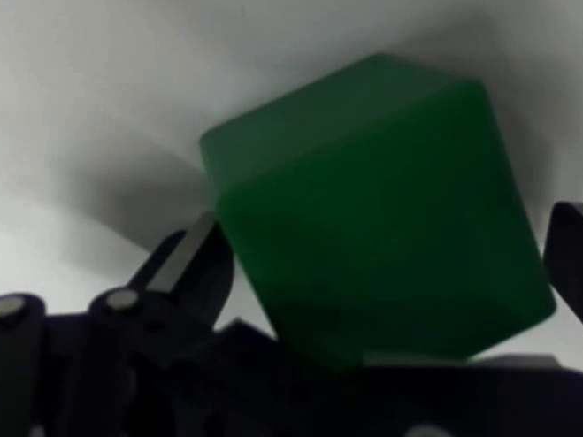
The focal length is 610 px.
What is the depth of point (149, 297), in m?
0.11
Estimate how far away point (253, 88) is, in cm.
14.6
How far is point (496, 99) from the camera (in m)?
0.16
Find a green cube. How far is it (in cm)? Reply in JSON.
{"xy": [371, 211], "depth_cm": 11.9}
